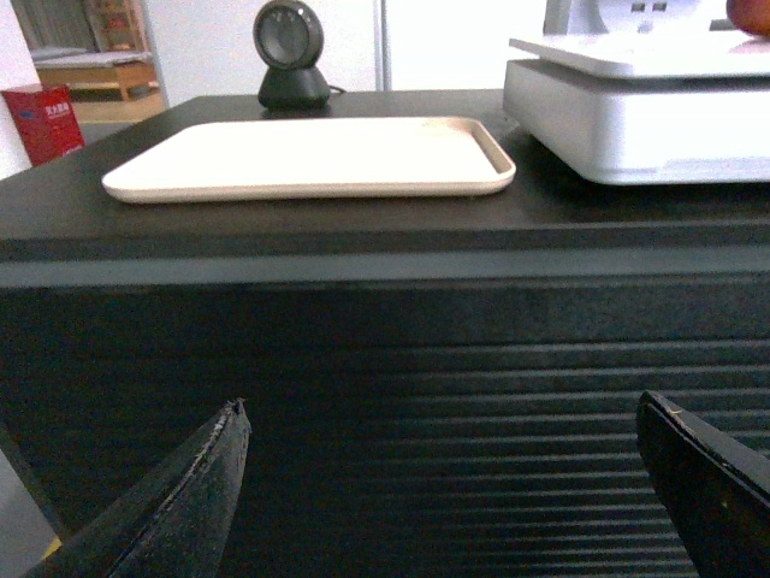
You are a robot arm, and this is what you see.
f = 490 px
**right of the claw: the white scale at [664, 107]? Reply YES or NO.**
YES

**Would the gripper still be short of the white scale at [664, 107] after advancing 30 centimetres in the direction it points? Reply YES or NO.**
NO

